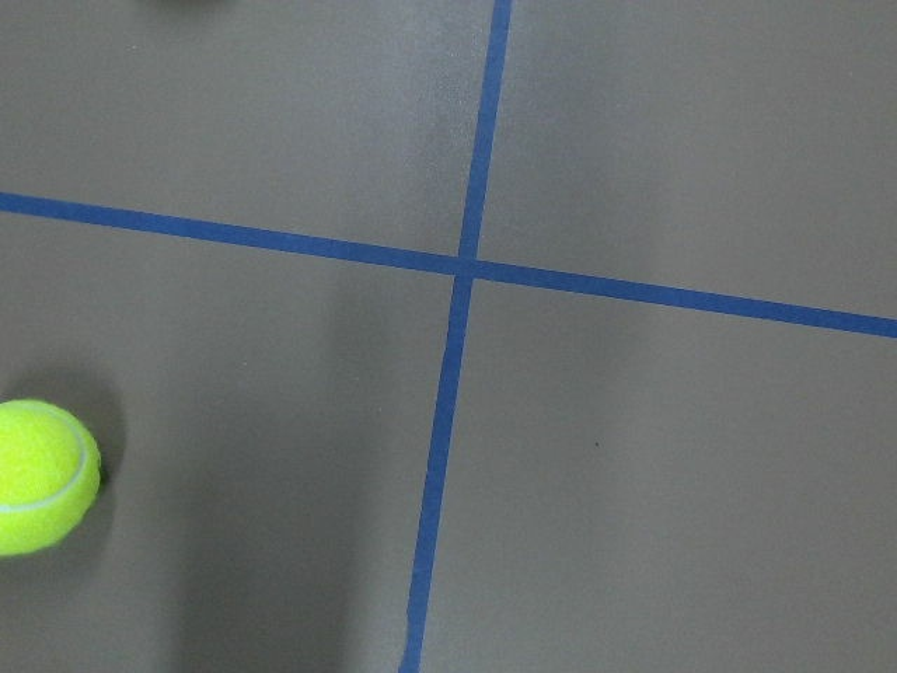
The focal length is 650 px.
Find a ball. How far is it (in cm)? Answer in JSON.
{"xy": [48, 452], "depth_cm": 28.1}
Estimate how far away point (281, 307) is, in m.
0.345
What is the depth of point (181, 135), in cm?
35.3
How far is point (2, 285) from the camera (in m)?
0.341
